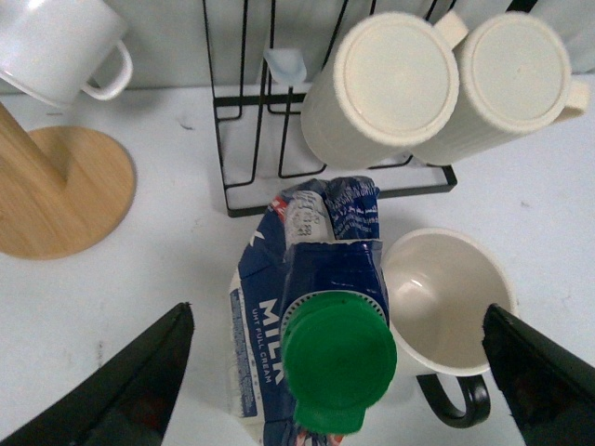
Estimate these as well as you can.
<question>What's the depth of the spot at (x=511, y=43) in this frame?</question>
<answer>218 mm</answer>
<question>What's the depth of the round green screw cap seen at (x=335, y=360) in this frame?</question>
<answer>94 mm</answer>
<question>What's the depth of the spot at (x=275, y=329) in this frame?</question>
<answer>178 mm</answer>
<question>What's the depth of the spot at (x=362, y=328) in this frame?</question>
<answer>94 mm</answer>
